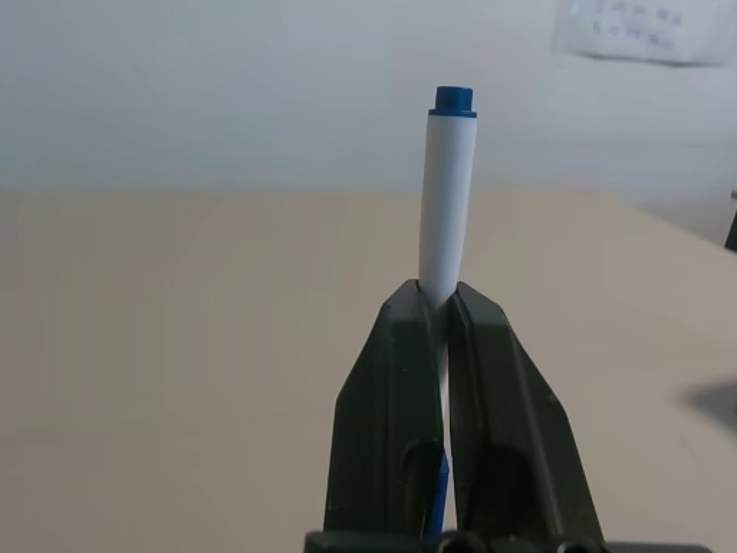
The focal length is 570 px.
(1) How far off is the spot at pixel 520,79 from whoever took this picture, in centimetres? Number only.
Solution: 108.3
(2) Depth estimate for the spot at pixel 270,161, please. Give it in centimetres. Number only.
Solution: 98.6
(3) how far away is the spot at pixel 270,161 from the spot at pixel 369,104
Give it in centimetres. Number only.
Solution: 20.3
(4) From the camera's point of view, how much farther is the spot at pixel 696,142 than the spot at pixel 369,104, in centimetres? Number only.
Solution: 28.2
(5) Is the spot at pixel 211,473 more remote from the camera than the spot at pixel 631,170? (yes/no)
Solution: No
